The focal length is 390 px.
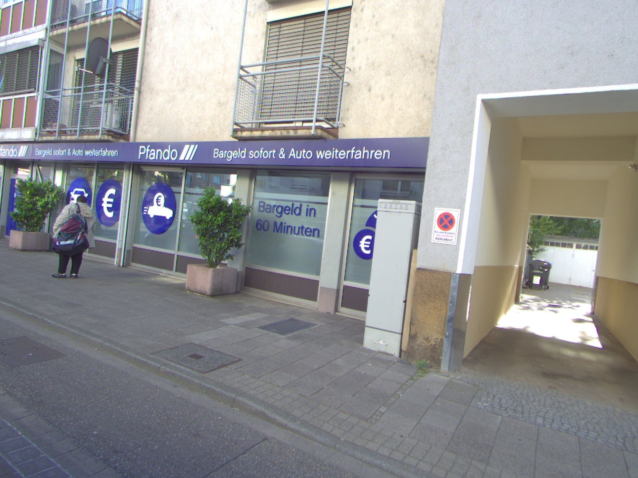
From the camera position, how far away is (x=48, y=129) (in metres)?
11.3

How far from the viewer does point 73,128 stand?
11525 mm

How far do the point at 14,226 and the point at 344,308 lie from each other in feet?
39.5

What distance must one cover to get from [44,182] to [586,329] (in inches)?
568

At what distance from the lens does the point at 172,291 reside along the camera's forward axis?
25.1 ft

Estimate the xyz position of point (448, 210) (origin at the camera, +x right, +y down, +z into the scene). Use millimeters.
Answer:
(1528, -327, 4561)

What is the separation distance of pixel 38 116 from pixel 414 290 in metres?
11.6

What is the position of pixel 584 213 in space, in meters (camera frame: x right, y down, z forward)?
(8.63, -0.80, 12.30)

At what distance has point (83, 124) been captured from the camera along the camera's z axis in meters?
10.1

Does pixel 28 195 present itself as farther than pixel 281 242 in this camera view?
Yes

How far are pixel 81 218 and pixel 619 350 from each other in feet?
33.6

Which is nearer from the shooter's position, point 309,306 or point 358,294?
point 358,294

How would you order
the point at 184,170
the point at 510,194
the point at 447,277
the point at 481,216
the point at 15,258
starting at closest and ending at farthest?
the point at 447,277
the point at 481,216
the point at 510,194
the point at 184,170
the point at 15,258

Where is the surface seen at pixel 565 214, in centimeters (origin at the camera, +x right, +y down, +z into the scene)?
(816, -80, 1259)

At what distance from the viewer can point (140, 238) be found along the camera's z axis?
10.1 metres

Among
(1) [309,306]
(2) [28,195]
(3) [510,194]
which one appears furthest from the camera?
(2) [28,195]

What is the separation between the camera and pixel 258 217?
8234mm

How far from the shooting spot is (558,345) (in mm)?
6652

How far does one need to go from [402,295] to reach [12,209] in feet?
45.1

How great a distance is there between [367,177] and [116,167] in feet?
26.3

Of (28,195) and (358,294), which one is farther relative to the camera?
(28,195)

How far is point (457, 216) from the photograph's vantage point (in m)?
4.50

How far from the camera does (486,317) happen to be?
650 cm
